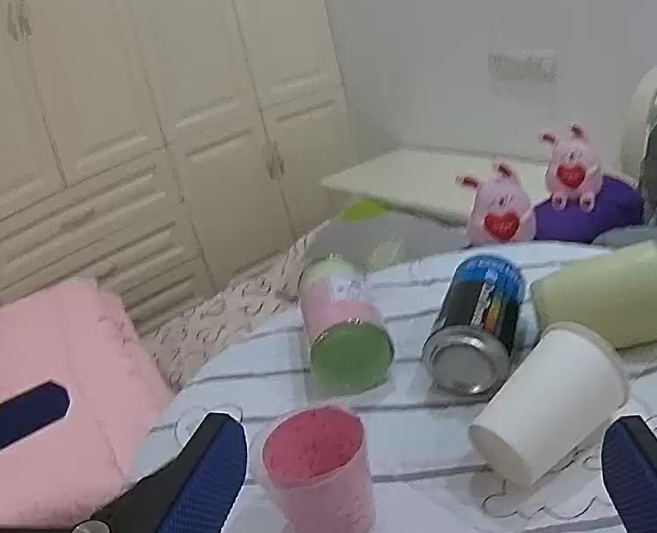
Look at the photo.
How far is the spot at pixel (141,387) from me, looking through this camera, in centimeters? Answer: 98.3 cm
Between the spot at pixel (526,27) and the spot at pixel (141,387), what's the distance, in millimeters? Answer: 1339 mm
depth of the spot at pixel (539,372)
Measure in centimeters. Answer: 31.0 cm
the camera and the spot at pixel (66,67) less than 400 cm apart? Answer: Yes
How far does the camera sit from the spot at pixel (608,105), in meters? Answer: 1.264 m
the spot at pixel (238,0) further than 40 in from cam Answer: Yes
